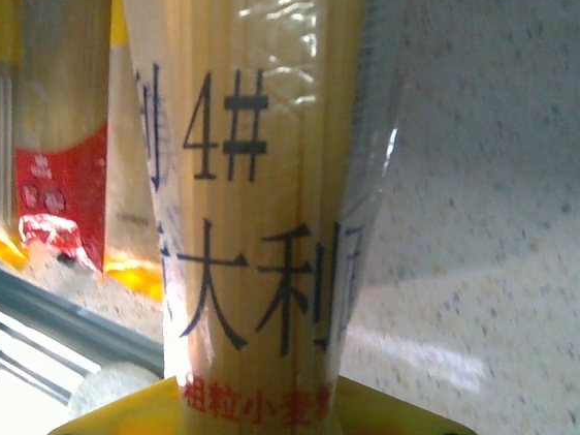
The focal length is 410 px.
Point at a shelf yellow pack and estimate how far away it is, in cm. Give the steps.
Location: (131, 236)
Edge pixels: (111, 29), (134, 290)
Size in pixels = sqrt((134 - 111)^2 + (290 - 29)^2) = 262 px
Physical size ≈ 15.9 cm
Depth = focal length * physical size / size in pixels = 410 * 15.9 / 262 = 24.9 cm
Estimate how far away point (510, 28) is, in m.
0.176
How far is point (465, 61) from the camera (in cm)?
18.5
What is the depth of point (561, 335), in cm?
18.6
